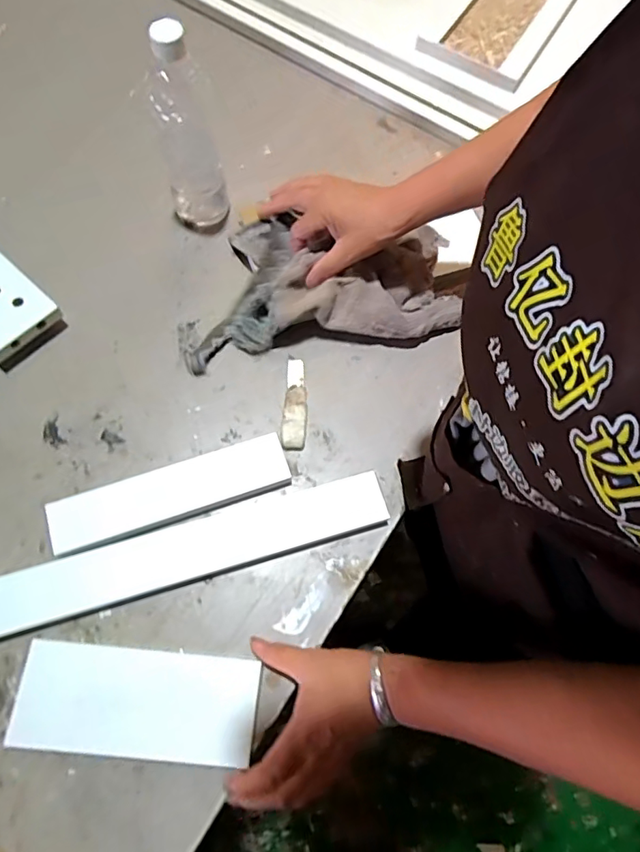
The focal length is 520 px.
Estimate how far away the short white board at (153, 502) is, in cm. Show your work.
Opposite edges: (48, 535), (286, 458)
True size ≈ 23.7 cm
Size in the image = √((286 − 48)² + (535 − 458)²) = 250 px
Distance from the camera = focal length × true size / size in the image = 520 × 23.7 / 250 = 49.3 cm
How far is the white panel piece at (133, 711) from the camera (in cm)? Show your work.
Opposite edges: (17, 690), (256, 715)
True size ≈ 19.4 cm
Size in the image = √((256 − 17)² + (715 − 690)²) = 240 px
Distance from the camera = focal length × true size / size in the image = 520 × 19.4 / 240 = 42.0 cm
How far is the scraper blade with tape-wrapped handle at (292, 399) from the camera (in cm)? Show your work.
Opposite edges: (298, 359), (292, 451)
True size ≈ 9.7 cm
Size in the image = √((298 − 292)² + (451 − 359)²) = 92 px
Distance from the camera = focal length × true size / size in the image = 520 × 9.7 / 92 = 54.8 cm
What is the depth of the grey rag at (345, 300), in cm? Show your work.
Opposite edges: (185, 351), (462, 307)
True size ≈ 30.5 cm
Size in the image = √((462 − 185)² + (351 − 307)²) = 280 px
Distance from the camera = focal length × true size / size in the image = 520 × 30.5 / 280 = 56.6 cm
